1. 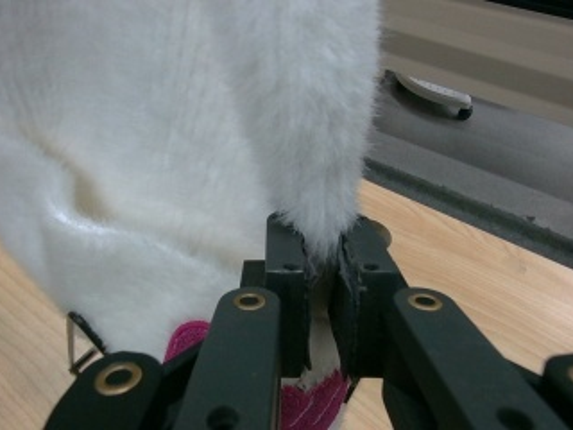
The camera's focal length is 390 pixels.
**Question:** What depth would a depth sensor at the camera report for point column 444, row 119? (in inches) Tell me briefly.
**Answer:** Depth: 68.6 in.

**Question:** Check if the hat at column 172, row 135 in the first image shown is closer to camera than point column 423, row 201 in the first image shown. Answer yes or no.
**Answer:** yes

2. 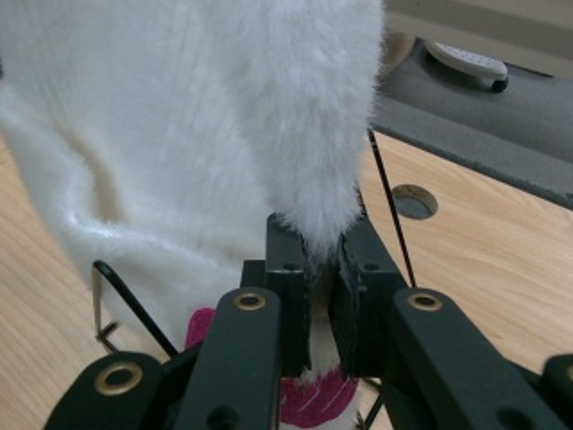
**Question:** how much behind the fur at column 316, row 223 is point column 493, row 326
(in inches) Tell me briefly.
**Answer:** 8.3 in farther.

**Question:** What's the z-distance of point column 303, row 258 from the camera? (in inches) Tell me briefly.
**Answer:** Around 3.3 in.

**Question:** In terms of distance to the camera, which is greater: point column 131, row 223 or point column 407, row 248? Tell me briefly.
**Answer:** Point column 407, row 248, it's more distant.

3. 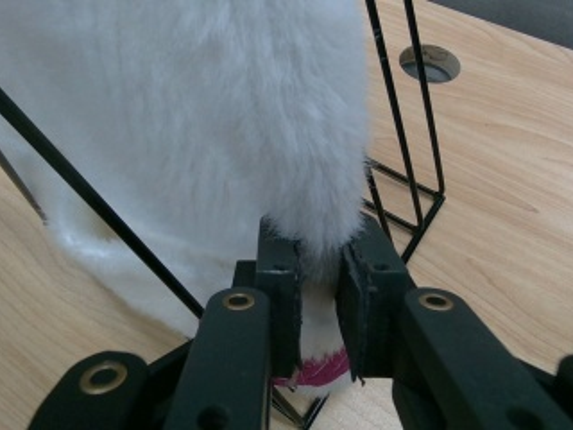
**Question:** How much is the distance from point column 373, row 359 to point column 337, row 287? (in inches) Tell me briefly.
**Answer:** About 0.8 in.

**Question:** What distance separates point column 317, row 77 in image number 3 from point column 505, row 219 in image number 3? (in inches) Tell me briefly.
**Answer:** 8.2 in or so.

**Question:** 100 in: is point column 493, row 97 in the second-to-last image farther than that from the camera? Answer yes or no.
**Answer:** no

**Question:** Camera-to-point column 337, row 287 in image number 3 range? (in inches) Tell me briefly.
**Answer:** It's roughly 3.7 in from the lens.

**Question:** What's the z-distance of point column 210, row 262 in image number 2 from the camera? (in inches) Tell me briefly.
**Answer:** Roughly 5.1 in.

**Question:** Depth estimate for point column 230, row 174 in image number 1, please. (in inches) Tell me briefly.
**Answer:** I'd estimate 4.2 in.

